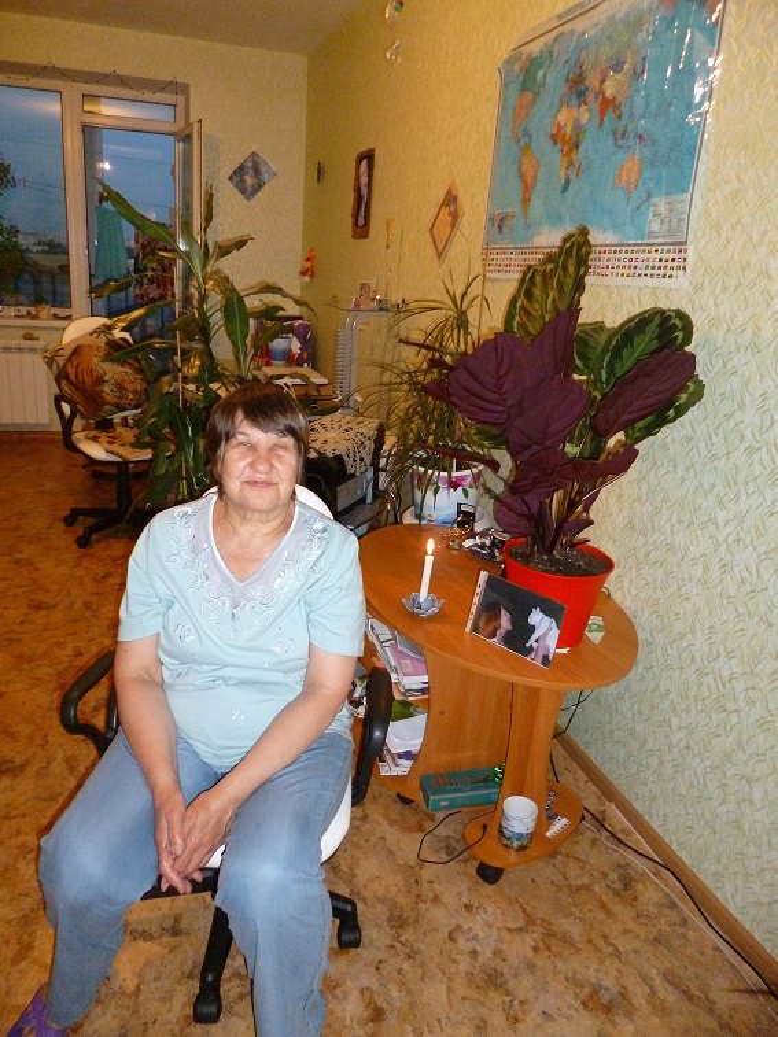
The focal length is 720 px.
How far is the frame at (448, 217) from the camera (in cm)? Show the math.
Edges: (454, 184), (439, 261)
Physical size ≈ 31.3 cm
Apparent size = √((454 - 439)² + (261 - 184)²) = 78 px
Depth = focal length × physical size / apparent size = 720 × 31.3 / 78 = 288.9 cm
